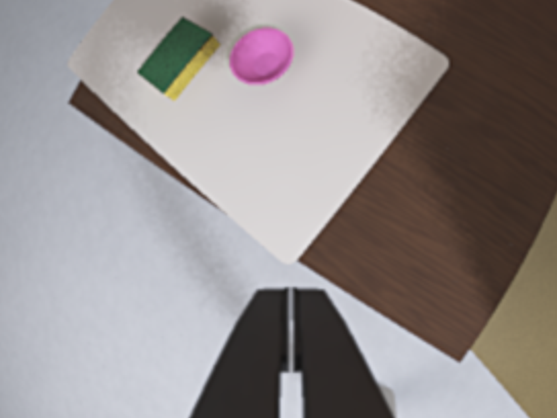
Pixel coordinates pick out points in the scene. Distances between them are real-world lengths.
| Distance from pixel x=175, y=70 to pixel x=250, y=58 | 100 millimetres |
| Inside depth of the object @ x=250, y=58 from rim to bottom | 24 millimetres |
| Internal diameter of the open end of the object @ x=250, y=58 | 75 millimetres |
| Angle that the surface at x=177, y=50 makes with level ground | 0 deg |
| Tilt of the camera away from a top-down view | 15 deg |
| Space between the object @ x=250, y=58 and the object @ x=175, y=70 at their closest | 36 millimetres |
